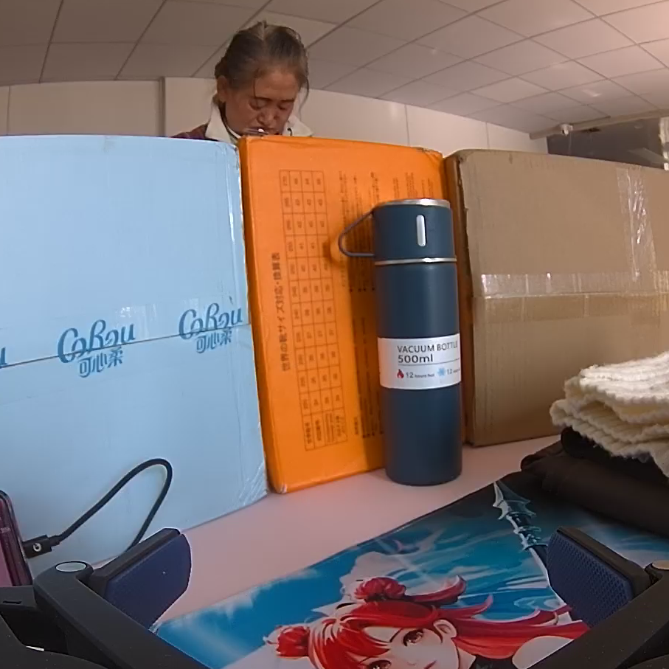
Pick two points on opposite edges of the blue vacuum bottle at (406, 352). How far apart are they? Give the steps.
Actual span ≈ 22.3 cm
Opposite edges: (392, 201), (419, 484)
Span in the image = √((419 − 392)² + (484 − 201)²) = 284 px
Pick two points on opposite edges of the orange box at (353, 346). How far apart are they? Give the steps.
Actual span ≈ 28.6 cm
Opposite edges: (339, 140), (362, 471)
Span in the image = √((362 − 339)² + (471 − 140)²) = 332 px
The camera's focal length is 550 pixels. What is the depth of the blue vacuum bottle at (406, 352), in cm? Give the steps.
Depth = focal length × actual span ÷ span in the image = 550 × 22.3 ÷ 284 = 43.2 cm
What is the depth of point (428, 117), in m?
4.75
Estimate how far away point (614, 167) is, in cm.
50.7
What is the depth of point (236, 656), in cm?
23.0
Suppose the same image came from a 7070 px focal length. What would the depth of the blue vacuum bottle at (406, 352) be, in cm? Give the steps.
Depth = focal length × actual span ÷ span in the image = 7070 × 22.3 ÷ 284 = 555.1 cm
